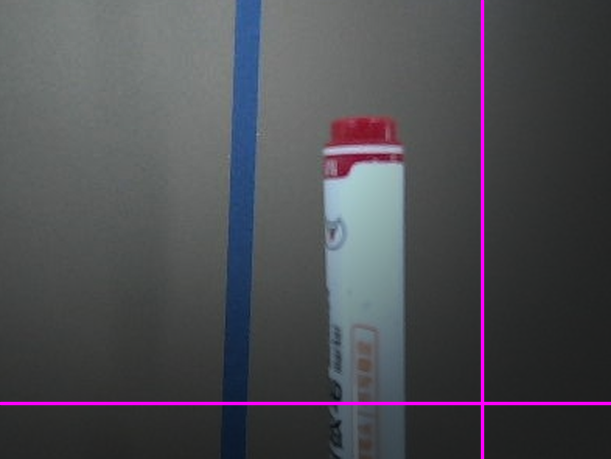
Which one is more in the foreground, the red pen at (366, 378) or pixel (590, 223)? The red pen at (366, 378)
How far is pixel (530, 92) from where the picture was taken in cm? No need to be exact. 29 centimeters
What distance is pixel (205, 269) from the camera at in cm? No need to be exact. 29 centimeters
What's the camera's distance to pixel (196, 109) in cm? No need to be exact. 29 centimeters
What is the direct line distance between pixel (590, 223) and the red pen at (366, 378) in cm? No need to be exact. 20 centimeters
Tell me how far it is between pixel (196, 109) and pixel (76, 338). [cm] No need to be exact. 10 centimeters
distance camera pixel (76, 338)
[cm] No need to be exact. 29 centimeters
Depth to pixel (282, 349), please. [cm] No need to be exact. 29 centimeters
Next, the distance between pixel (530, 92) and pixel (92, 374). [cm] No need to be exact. 21 centimeters
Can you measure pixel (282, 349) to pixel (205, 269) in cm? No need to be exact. 4 centimeters
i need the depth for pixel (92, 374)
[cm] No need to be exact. 29 centimeters
